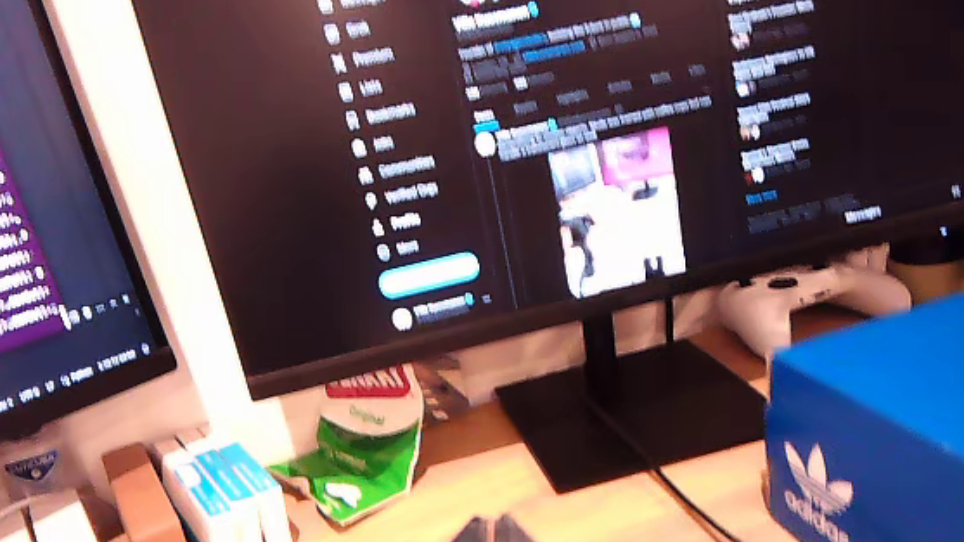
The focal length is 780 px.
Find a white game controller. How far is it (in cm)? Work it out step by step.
Pixel: (753, 307)
Endpoints: (731, 328), (884, 274)
Apparent size = √((884 - 731)² + (328 - 274)²) = 162 px
Real size ≈ 14.8 cm
Distance from the camera = focal length × real size / apparent size = 780 × 14.8 / 162 = 71.3 cm
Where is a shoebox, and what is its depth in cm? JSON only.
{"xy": [888, 406], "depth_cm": 36.5}
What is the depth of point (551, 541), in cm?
49.2
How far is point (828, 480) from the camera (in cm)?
41.0
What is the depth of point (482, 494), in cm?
55.4
